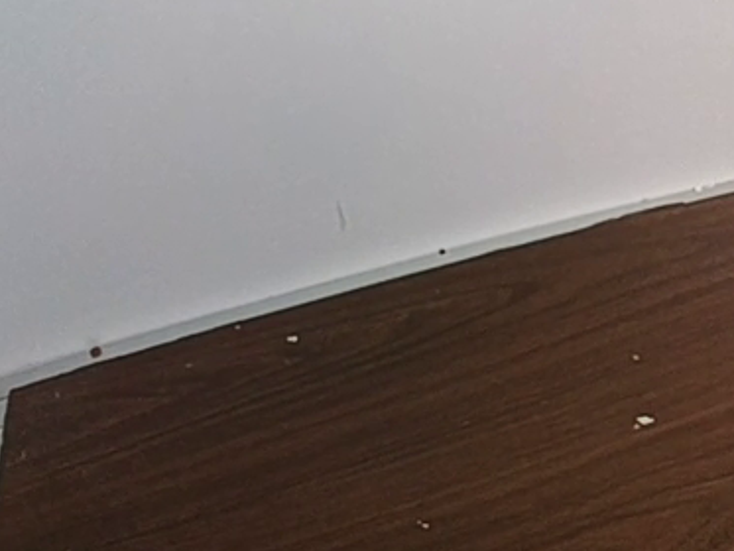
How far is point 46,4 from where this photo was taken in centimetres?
32.5

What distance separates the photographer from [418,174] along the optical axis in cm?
44.5

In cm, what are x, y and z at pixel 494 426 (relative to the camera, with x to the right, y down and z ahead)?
(6.5, 7.8, 33.0)

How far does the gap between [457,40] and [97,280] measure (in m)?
0.282

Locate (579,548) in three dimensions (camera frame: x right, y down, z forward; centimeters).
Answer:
(9.2, 12.1, 26.5)

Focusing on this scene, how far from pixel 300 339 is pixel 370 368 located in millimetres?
56

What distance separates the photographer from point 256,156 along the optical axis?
40.9 cm

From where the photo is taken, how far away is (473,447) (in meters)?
0.321

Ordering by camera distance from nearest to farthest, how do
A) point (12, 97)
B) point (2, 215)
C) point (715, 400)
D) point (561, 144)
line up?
point (715, 400) < point (12, 97) < point (2, 215) < point (561, 144)

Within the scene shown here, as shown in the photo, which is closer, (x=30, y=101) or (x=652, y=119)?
(x=30, y=101)

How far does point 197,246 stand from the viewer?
435mm

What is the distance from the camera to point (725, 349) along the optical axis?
0.345 metres

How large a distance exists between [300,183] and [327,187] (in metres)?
0.019

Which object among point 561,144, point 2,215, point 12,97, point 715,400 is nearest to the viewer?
point 715,400

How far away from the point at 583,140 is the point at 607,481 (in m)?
0.263

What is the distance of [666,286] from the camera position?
0.399m

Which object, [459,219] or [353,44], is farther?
[459,219]

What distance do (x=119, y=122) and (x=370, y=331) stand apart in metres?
0.200

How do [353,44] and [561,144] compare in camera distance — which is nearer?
[353,44]

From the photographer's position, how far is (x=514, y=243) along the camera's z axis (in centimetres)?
46.1

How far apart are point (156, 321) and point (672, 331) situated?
34.4cm

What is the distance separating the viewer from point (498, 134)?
441 mm

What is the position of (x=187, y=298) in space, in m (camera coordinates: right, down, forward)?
(-0.125, 0.015, 0.453)
